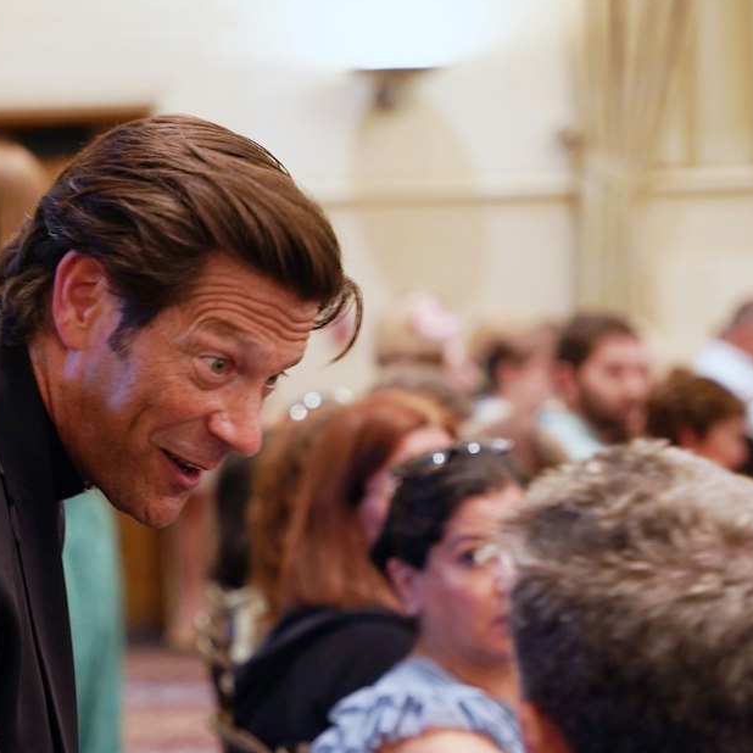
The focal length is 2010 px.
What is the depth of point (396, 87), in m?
9.219
